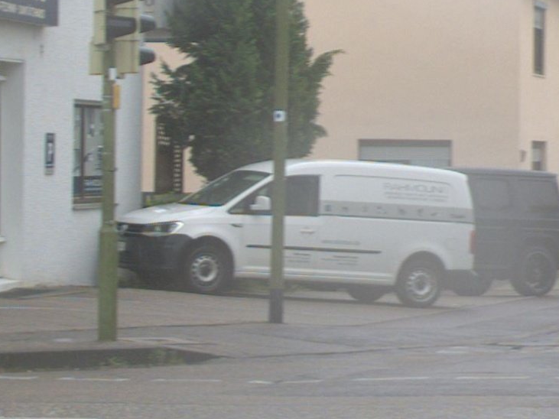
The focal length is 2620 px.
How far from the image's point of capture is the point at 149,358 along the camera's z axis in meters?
20.7

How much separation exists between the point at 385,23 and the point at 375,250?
771 inches

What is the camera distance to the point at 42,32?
30.2 m

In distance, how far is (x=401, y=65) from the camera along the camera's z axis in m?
52.4

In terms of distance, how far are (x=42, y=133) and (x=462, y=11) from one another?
74.5 ft

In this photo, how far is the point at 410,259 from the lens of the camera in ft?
110

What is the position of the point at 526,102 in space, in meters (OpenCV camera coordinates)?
(4.89, -2.09, 51.70)

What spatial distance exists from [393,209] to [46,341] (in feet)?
42.1

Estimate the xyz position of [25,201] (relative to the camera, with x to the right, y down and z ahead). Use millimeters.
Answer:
(-2945, -95, 30487)

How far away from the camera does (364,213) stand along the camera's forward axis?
3324 centimetres

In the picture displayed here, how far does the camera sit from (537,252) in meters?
40.6

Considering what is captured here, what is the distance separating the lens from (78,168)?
104 ft

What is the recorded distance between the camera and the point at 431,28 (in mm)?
52192

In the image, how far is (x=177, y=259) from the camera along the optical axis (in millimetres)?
32500

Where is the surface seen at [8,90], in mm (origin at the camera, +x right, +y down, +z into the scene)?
(-3069, -1345, 29821)

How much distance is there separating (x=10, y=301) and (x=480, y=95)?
26991 millimetres
